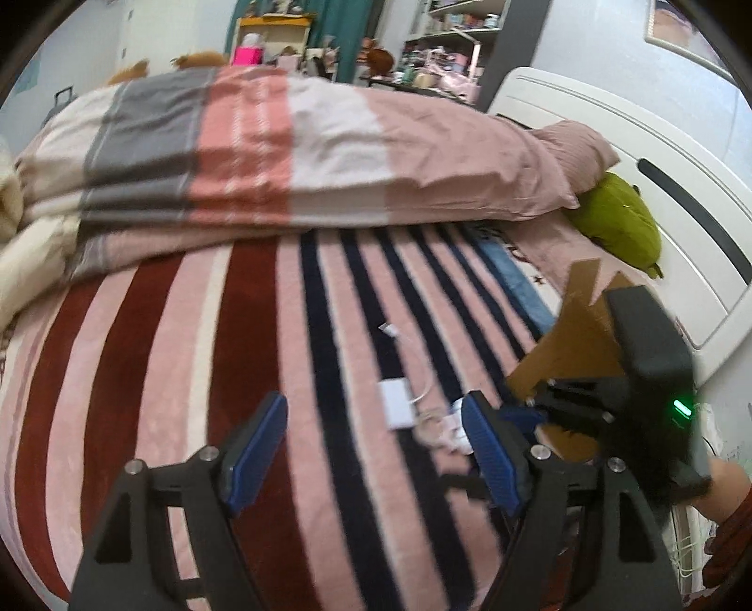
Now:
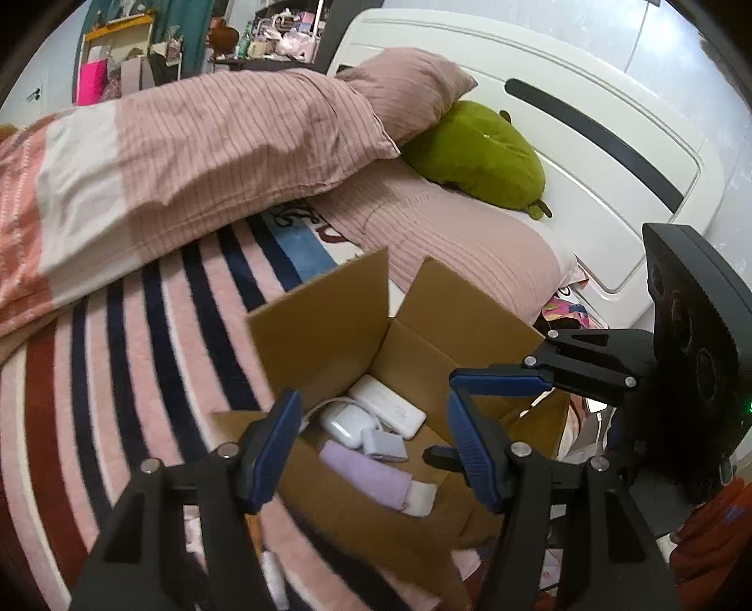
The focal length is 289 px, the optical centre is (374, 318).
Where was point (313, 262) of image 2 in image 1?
[510, 271]
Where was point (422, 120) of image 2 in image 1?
[587, 184]
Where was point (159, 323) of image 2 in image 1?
[402, 273]
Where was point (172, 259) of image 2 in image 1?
[401, 230]
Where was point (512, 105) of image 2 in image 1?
[641, 181]
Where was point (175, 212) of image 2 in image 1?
[423, 195]
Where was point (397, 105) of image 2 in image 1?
[574, 169]
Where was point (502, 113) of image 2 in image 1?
[634, 187]
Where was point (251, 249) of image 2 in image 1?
[463, 246]
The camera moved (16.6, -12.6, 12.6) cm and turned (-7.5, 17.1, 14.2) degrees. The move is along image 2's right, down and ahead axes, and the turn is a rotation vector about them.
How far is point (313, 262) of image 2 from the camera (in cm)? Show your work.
In image 1: (510, 271)
Lens distortion: too large to triangulate
Estimated depth ≈ 44.2 cm
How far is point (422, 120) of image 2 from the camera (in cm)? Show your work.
In image 1: (587, 184)
Lens distortion: too large to triangulate
Estimated depth ≈ 45.3 cm
